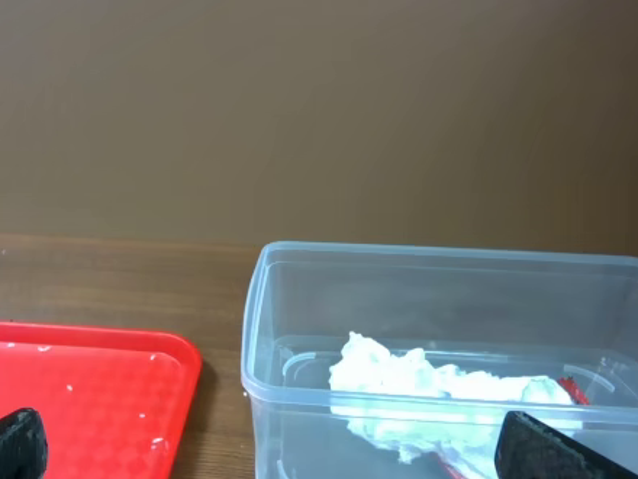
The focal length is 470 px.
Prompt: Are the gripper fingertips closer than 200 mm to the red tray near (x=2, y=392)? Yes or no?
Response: No

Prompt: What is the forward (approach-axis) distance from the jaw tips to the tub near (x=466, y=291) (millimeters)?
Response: 282 mm

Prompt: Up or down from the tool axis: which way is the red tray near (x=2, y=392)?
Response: Down

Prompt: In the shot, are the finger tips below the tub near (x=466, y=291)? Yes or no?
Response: Yes

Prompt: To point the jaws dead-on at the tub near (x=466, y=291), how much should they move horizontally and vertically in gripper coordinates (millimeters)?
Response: Right 164 mm and down 119 mm

